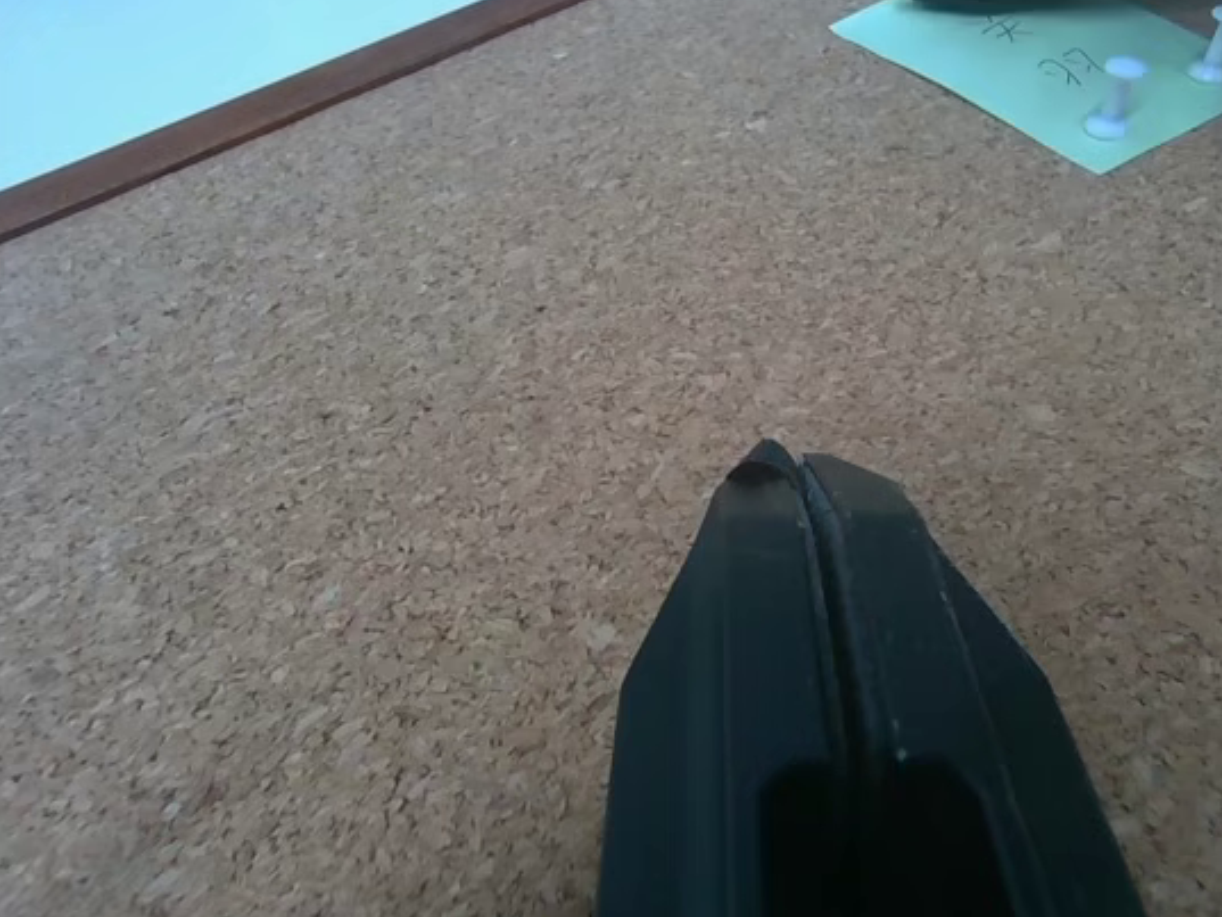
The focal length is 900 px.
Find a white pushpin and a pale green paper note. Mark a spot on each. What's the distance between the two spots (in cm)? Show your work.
White pushpin: pixel (1104, 126), depth ~ 15.6 cm
Pale green paper note: pixel (1029, 69), depth ~ 17.2 cm
Gap in the image plane ~ 1.8 cm
Depth gap = 17.2 - 15.6 = 1.6 cm
Straight-line distance = sqrt(gap in the image plane**2 + depth gap**2) = sqrt(1.8**2 + 1.6**2) = 2.4 cm
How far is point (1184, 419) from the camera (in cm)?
11.3
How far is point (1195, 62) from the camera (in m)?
0.167
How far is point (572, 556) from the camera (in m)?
0.109
